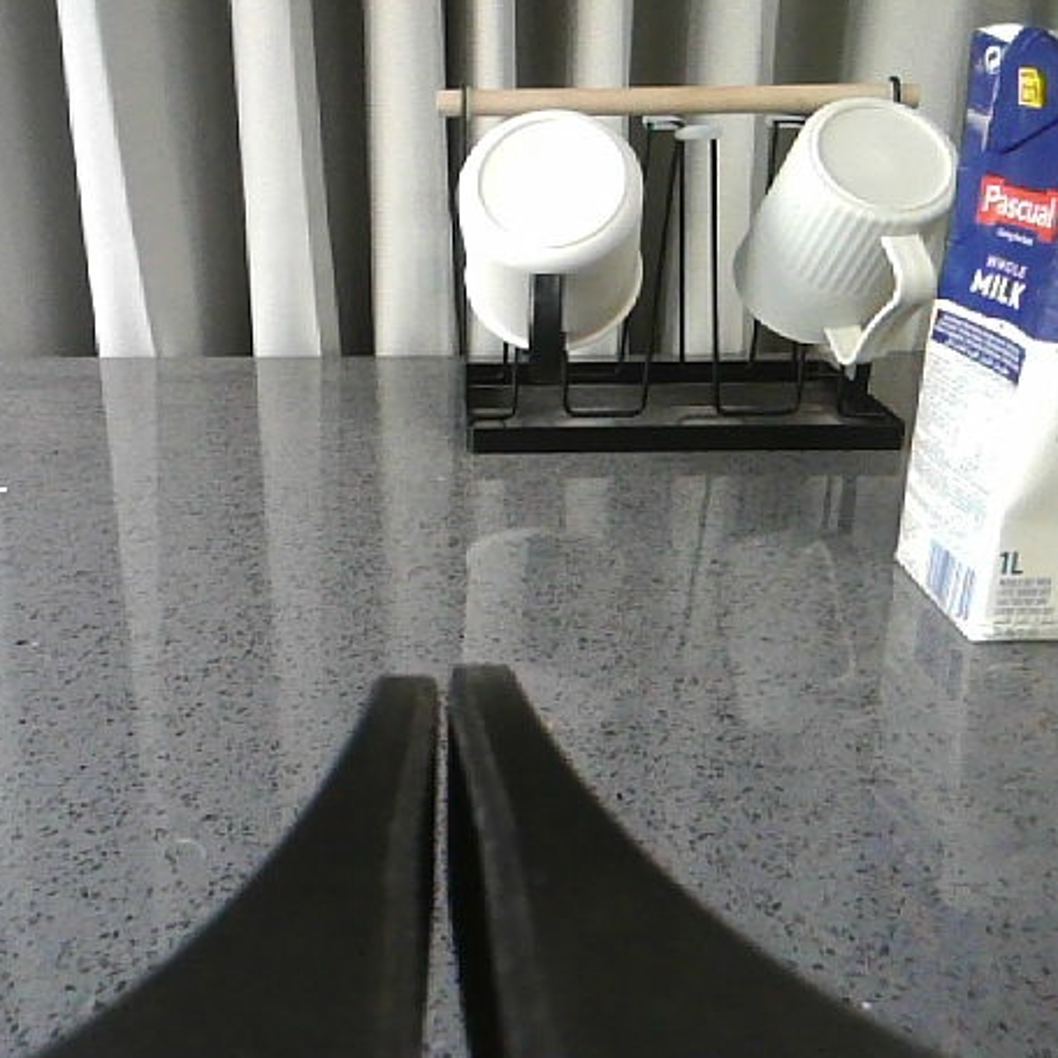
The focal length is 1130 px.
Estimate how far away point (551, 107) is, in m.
0.593
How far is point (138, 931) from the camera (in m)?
0.280
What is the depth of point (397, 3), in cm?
69.6
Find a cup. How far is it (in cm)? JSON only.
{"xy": [834, 267], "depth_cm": 53.8}
